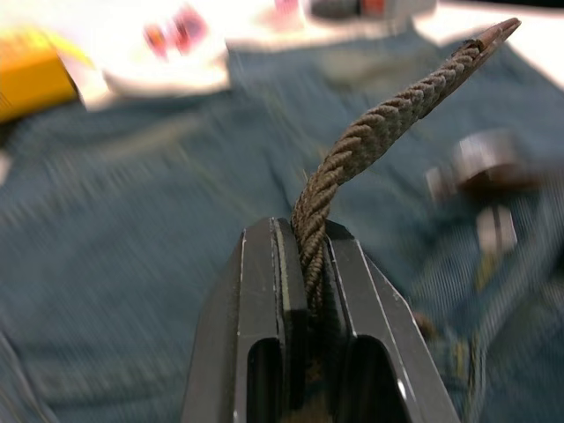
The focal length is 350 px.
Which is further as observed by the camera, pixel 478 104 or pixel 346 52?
pixel 346 52

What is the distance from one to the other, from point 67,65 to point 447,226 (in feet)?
1.26

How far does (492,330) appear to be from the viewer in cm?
14.0

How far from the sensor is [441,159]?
25.1 centimetres

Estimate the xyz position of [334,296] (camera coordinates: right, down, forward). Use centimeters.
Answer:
(1.0, 1.6, 6.4)

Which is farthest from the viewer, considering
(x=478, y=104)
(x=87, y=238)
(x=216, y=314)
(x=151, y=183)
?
(x=478, y=104)

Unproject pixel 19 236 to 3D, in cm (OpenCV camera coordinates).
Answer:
(-16.0, 1.6, 21.1)

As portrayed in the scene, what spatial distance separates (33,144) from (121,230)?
0.493ft

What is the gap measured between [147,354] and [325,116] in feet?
0.78

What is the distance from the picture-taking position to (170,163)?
0.27 m

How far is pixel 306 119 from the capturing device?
12.10 inches

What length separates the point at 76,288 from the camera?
188 millimetres

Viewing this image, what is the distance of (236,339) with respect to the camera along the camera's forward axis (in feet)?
0.19

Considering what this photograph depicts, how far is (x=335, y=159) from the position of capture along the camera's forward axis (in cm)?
7.9

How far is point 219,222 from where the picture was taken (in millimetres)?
225

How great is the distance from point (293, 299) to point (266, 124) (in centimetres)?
25.7

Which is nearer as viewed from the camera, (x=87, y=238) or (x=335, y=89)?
(x=87, y=238)

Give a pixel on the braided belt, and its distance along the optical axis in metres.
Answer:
(370,142), 0.080 metres
